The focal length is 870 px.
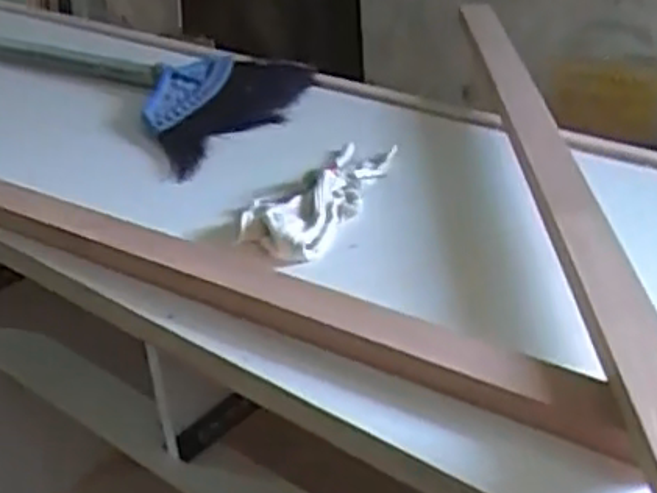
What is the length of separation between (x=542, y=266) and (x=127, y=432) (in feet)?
1.715

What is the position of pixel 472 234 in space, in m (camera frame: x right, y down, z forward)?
(0.158, -0.012, 0.970)

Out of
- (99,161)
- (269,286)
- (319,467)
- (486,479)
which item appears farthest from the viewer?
(99,161)

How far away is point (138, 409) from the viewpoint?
3.425 ft

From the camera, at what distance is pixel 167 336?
80.7 cm

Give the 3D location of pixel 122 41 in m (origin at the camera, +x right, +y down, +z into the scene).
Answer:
(-0.378, -0.374, 1.620)

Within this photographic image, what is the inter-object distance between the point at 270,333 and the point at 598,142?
576mm

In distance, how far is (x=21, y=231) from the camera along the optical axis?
961mm

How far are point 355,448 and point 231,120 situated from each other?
642 mm

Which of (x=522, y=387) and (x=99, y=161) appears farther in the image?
(x=99, y=161)

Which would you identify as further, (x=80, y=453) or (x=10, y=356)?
(x=80, y=453)

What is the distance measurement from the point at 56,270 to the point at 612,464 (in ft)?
1.905

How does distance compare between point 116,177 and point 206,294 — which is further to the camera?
point 116,177

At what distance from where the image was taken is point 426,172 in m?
1.069

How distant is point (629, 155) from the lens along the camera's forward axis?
42.88 inches

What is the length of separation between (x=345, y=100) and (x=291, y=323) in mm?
605

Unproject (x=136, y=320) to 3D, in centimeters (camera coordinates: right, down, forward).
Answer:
(-18.6, 7.2, 83.8)

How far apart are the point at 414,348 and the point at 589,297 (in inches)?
6.04

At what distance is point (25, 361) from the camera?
116.3cm

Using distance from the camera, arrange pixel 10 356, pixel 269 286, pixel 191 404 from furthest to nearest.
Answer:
1. pixel 10 356
2. pixel 191 404
3. pixel 269 286

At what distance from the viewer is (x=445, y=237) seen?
98.0 cm

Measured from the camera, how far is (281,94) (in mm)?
1294

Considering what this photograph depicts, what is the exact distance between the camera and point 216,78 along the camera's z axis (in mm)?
1304
